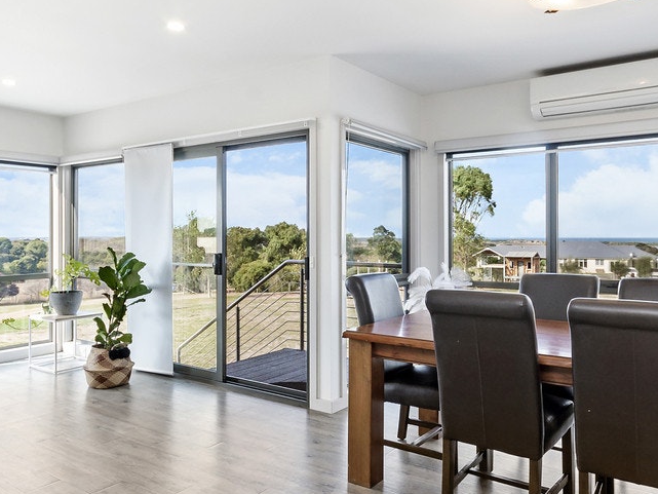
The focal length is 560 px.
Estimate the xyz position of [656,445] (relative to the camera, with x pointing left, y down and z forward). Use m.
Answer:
(-1.15, 0.69, 2.01)

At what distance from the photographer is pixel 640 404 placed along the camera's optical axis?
200 cm

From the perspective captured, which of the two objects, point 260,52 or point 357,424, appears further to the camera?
point 260,52

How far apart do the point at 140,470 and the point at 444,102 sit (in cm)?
371

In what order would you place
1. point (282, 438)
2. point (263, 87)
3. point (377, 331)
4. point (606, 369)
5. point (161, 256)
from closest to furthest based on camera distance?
1. point (606, 369)
2. point (377, 331)
3. point (282, 438)
4. point (263, 87)
5. point (161, 256)

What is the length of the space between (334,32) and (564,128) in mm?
2045

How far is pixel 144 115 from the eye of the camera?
5.21 metres

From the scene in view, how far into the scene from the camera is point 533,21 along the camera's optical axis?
10.7 ft

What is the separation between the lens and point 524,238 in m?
4.71

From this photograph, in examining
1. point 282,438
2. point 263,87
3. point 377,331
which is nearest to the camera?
point 377,331

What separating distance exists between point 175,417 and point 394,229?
2354mm

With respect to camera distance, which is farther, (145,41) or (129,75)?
(129,75)

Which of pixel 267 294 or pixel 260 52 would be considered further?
pixel 267 294

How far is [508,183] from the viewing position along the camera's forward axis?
4.77 meters

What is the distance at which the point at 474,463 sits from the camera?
2.73 m

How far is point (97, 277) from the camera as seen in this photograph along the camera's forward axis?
500cm

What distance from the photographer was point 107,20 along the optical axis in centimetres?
326

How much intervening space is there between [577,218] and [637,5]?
1.81 metres

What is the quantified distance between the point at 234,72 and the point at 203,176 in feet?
3.29

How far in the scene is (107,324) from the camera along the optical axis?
5.82 m

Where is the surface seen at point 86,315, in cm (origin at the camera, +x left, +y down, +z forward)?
(225, 63, 525)

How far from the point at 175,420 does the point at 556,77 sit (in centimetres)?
368

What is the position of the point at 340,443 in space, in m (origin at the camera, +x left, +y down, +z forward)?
(-0.07, 1.18, 3.46)
